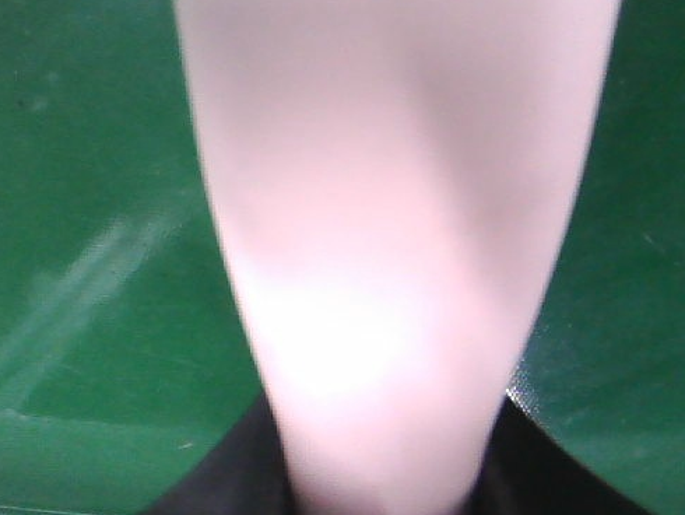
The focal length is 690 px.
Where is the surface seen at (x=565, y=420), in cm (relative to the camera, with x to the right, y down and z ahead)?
(5.7, 4.2, 17.9)

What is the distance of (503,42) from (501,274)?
28 mm

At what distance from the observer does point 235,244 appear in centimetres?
8.8

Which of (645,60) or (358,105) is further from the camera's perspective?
(645,60)

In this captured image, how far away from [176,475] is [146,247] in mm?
79

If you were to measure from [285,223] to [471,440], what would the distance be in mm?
36

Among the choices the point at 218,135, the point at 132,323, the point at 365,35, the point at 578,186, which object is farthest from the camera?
the point at 132,323

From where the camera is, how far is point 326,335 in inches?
3.22

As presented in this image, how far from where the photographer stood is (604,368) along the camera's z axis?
0.168 m

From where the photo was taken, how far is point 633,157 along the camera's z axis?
137mm

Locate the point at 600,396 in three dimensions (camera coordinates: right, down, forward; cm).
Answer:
(6.4, 3.5, 17.3)

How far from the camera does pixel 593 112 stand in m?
0.125

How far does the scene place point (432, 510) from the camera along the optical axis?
0.305 ft

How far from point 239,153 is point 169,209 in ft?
0.228

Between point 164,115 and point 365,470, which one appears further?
point 164,115

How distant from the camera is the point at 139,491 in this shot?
0.679 ft

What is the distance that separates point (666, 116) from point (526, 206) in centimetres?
5.6

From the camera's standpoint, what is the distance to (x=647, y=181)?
14.0cm

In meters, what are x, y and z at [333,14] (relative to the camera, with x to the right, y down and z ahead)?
(-0.001, -0.025, 0.072)

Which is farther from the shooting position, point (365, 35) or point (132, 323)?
point (132, 323)

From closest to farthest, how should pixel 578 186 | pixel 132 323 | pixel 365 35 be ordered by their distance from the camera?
pixel 365 35
pixel 578 186
pixel 132 323

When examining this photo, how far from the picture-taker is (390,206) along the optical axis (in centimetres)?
7.8
